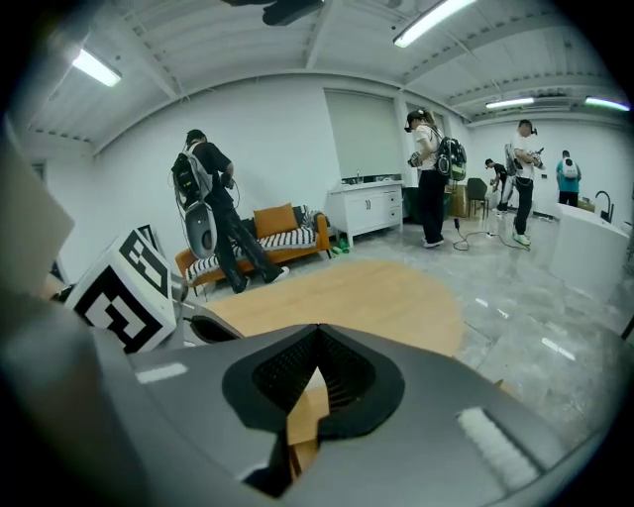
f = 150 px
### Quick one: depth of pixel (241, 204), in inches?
Estimated at 73.4 inches.

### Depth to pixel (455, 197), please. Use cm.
Depth: 236.2 centimeters.

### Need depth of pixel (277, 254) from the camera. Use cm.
Roughly 150.3 centimeters.

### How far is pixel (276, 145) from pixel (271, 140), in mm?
It's about 100 millimeters.

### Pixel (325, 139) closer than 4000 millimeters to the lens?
Yep.

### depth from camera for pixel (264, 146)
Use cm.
Its depth is about 172.3 centimeters.

